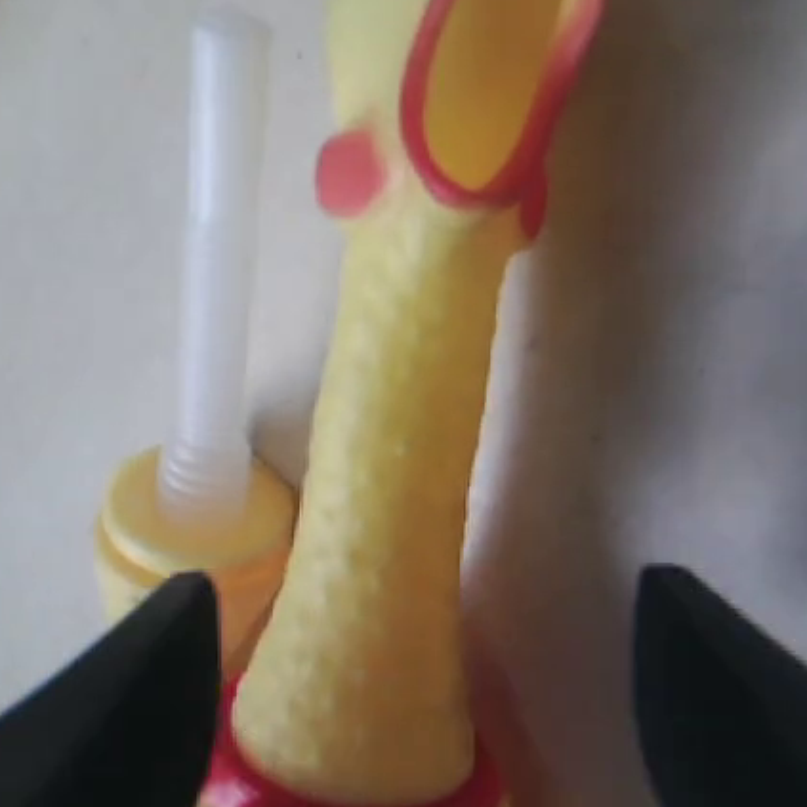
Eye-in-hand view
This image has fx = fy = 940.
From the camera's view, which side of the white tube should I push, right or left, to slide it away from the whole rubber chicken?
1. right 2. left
1

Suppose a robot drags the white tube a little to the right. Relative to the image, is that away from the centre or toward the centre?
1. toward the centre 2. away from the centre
1

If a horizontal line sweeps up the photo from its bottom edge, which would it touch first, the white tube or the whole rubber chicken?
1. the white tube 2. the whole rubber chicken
2

